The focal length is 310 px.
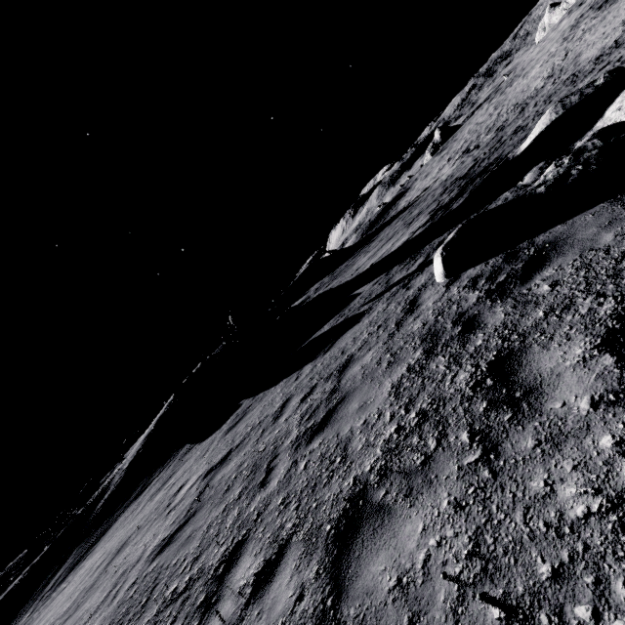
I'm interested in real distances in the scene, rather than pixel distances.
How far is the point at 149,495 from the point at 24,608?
9.63 meters

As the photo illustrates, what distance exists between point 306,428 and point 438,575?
3896mm

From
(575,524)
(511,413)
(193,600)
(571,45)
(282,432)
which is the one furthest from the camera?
(571,45)

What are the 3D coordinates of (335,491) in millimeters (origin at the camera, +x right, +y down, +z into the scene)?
(270, 2104, 3670)

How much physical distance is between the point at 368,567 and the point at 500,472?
4.31 ft

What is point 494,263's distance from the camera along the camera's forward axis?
574cm

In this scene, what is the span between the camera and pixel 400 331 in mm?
6312

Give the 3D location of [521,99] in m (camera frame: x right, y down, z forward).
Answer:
(23.96, -24.41, 35.75)

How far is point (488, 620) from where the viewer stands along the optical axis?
174 cm

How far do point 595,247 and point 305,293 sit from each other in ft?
147

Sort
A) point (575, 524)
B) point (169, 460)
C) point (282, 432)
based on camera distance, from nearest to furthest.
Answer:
1. point (575, 524)
2. point (282, 432)
3. point (169, 460)

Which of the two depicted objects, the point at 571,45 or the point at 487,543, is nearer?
the point at 487,543

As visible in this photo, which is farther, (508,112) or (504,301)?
(508,112)

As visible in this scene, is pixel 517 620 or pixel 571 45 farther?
pixel 571 45

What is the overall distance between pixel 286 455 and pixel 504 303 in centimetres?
426

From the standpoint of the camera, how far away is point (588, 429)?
2180 mm

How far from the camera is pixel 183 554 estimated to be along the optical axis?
5363 millimetres

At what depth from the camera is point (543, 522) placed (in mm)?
1923

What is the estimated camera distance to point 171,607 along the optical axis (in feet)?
14.0

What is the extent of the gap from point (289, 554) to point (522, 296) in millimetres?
4227

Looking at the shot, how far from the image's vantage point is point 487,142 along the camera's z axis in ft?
104

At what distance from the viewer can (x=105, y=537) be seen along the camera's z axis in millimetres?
12008

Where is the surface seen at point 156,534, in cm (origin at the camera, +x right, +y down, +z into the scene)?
(-360, 514, 723)
